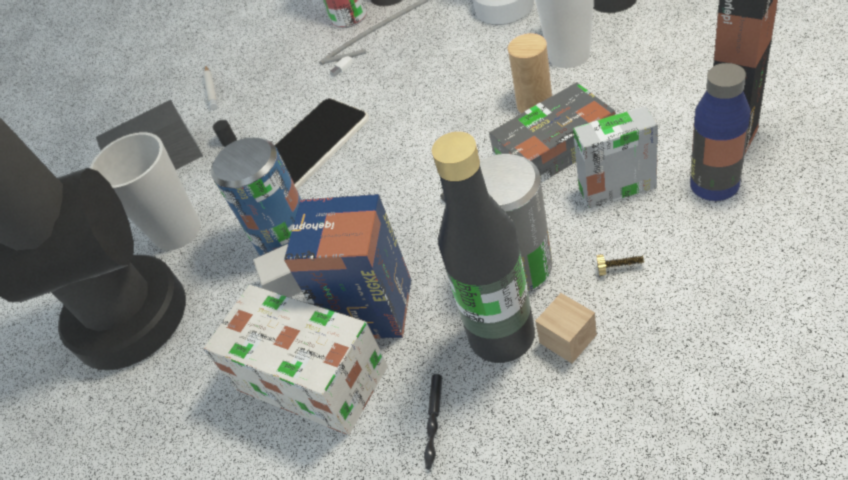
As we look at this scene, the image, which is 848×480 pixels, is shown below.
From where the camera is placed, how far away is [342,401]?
0.62 m

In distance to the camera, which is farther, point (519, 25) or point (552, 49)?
point (519, 25)

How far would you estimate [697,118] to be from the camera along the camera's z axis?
2.182 feet

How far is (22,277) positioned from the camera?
0.65m

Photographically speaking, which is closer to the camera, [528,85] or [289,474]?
[289,474]

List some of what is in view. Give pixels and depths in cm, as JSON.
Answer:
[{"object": "box", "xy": [298, 357], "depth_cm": 61.9}]

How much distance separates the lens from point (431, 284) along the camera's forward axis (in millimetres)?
731

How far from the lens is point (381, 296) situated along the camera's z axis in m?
0.65

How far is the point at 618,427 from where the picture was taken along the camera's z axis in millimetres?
600

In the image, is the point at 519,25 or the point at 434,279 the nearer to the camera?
the point at 434,279

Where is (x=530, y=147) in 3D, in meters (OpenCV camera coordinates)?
(0.107, -0.093, 0.763)

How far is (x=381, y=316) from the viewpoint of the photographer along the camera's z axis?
2.209ft

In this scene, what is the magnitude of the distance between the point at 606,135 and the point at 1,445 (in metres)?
0.63

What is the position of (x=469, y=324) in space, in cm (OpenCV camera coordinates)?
(3.8, 7.0, 62.8)

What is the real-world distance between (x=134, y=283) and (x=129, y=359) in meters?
0.07

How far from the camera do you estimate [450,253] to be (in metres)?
0.56

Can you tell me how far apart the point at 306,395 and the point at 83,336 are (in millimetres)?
268

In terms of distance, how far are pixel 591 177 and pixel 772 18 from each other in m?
0.20
